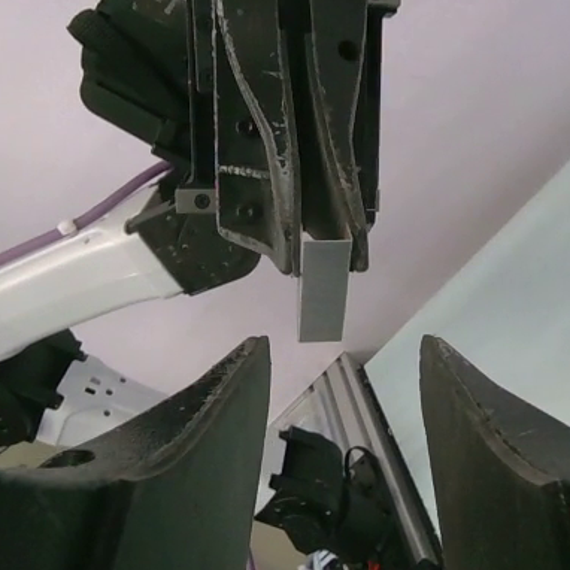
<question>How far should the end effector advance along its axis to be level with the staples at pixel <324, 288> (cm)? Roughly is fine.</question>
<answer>2 centimetres more.</answer>
